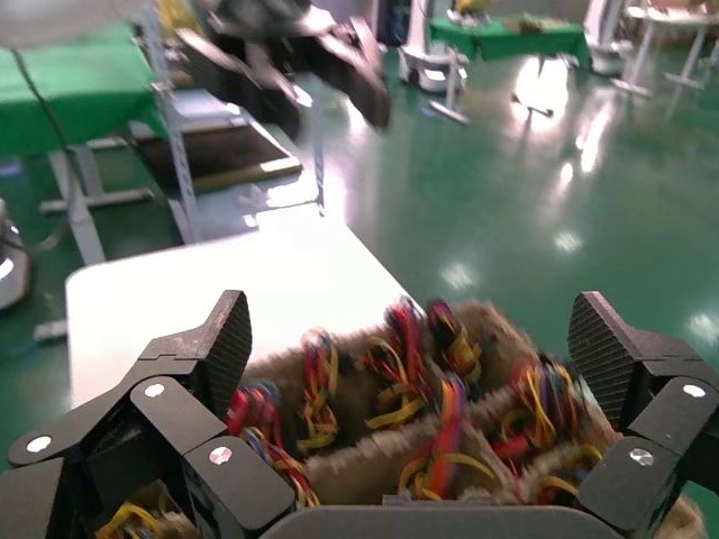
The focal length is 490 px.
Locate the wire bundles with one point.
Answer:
[451, 418]

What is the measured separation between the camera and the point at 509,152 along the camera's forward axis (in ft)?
9.550

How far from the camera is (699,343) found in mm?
1640

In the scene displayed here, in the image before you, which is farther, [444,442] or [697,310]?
[697,310]

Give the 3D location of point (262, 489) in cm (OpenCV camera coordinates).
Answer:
(-1.4, 3.3, 7.3)

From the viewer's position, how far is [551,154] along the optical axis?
2.897 m

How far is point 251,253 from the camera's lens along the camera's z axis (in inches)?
40.00

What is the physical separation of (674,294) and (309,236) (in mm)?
1550

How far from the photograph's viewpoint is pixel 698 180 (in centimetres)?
264.3

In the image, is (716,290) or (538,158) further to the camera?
(538,158)

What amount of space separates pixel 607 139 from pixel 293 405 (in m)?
3.268

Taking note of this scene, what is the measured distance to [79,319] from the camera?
0.859 metres

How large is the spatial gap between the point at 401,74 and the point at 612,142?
176.6 cm

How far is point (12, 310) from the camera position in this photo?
1.651 metres

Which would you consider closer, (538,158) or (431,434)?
(431,434)

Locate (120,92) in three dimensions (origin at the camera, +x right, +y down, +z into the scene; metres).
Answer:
(-0.573, -0.426, 1.197)

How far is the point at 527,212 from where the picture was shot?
2.336 meters

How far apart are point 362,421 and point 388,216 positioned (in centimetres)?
187.4
